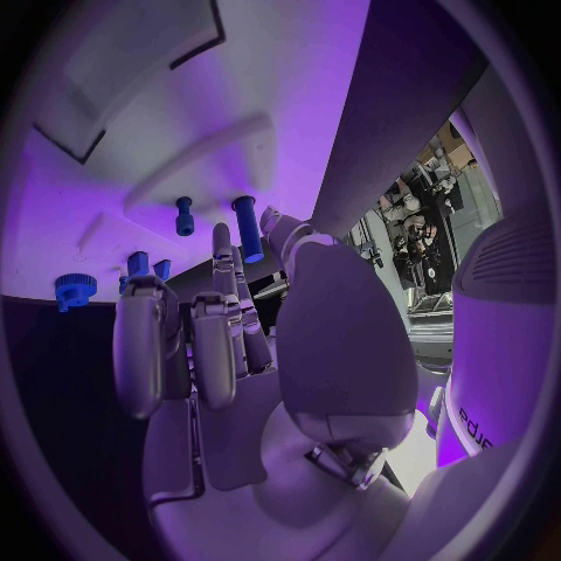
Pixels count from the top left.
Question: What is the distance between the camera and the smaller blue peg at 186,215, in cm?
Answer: approximately 9.1 cm

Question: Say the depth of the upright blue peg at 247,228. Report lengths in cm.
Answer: approximately 11.5 cm

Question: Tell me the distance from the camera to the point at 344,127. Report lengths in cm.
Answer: approximately 9.3 cm

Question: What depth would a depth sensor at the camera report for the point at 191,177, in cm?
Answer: approximately 8.0 cm

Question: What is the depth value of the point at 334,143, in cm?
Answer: approximately 10.8 cm

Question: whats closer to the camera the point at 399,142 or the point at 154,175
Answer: the point at 154,175

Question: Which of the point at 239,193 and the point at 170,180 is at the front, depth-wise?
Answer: the point at 170,180

